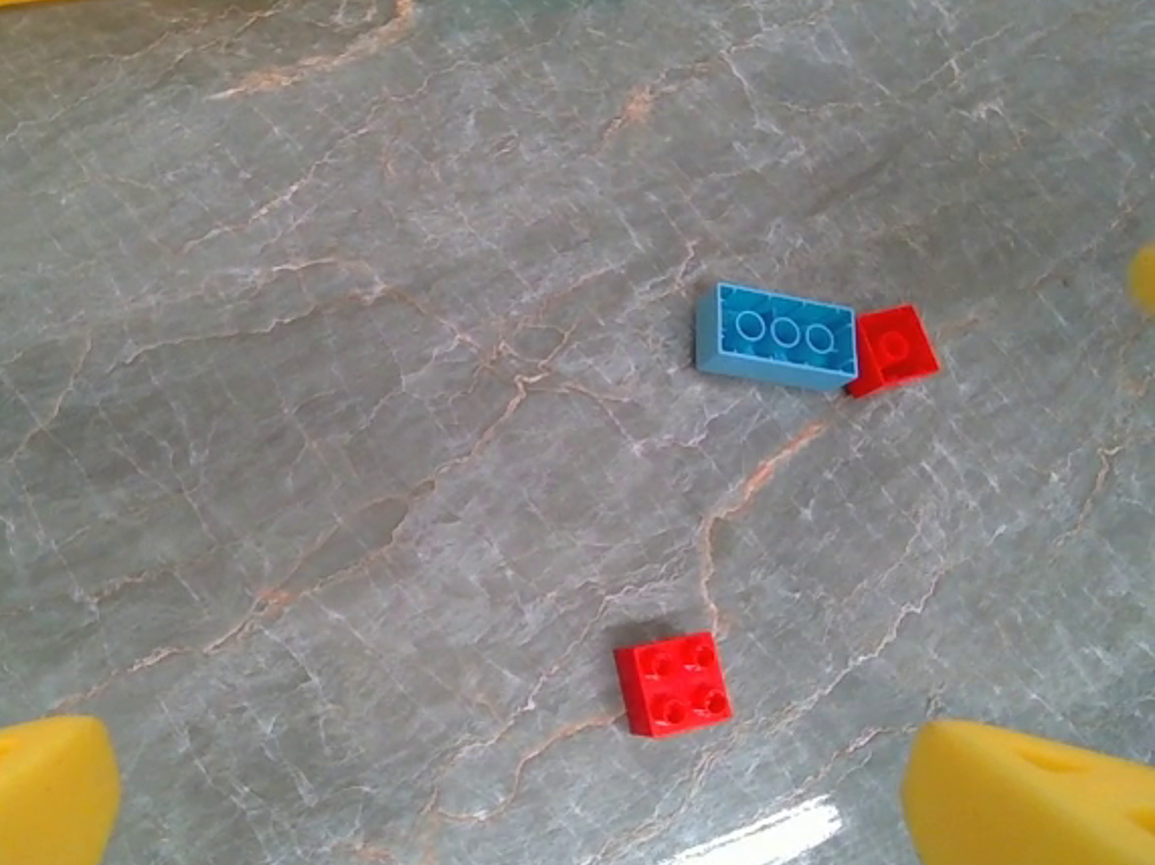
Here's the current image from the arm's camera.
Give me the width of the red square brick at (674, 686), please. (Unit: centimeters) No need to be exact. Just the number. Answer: 4
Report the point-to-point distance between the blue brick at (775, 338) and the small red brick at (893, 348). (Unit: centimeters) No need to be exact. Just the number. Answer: 6
